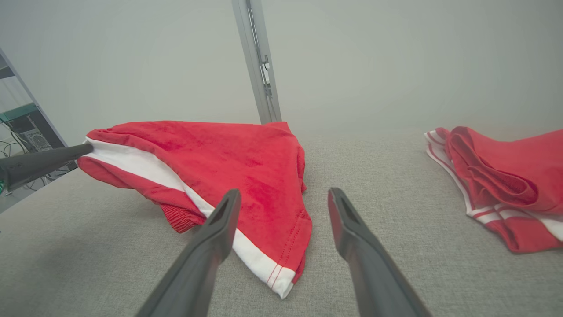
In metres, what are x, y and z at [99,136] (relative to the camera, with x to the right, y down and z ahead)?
(-0.216, -0.047, 0.252)

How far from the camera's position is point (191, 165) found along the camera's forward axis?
249 millimetres

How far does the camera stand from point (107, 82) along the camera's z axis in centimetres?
75.1

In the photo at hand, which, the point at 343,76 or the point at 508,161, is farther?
the point at 343,76

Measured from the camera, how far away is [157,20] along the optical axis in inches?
24.03

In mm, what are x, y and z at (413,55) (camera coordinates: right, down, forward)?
(337, -308, 543)

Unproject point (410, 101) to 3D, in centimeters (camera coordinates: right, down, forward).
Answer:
(36.2, -20.9, 60.6)

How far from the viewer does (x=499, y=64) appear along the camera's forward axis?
0.508 m

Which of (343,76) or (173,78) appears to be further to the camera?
(173,78)

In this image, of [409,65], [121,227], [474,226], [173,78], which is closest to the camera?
[474,226]

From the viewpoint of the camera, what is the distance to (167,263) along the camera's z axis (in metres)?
0.213

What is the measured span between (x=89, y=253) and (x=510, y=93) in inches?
36.30

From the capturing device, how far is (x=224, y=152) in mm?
275

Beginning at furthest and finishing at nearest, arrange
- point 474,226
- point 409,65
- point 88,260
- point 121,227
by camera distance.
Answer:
point 409,65 → point 121,227 → point 88,260 → point 474,226

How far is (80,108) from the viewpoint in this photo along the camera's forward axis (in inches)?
32.95

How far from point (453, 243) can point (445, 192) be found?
6.9cm

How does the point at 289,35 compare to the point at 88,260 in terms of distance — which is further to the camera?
the point at 289,35

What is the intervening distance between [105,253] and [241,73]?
0.580 metres

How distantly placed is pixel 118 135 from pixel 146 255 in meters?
0.143

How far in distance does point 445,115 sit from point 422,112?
64 mm

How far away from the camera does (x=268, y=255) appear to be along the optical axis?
179 millimetres

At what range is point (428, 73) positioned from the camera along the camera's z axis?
558 mm

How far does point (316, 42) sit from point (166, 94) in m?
0.518
